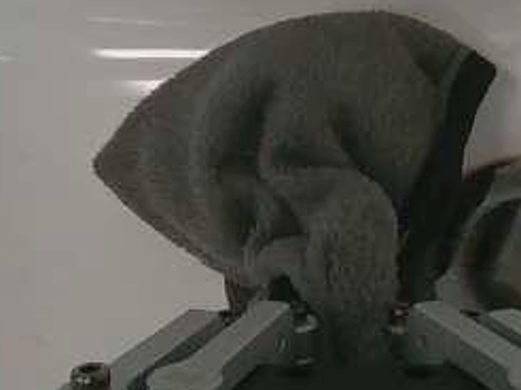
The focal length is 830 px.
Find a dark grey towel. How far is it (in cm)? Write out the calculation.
Location: (299, 155)
Edge pixels: (223, 273), (411, 20)
Apparent size = sqrt((411 - 223)^2 + (273 - 20)^2) = 315 px
Real size: about 8.3 cm
Distance = focal length * real size / apparent size = 830 * 8.3 / 315 = 21.9 cm
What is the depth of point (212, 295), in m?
0.249
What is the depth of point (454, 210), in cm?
21.8
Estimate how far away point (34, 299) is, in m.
0.273
